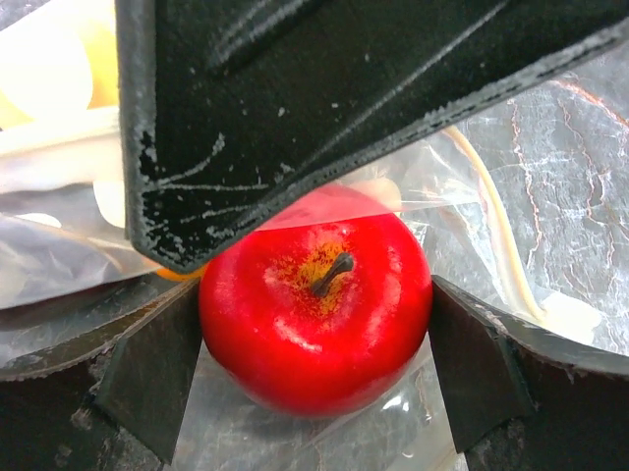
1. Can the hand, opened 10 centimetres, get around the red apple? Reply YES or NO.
YES
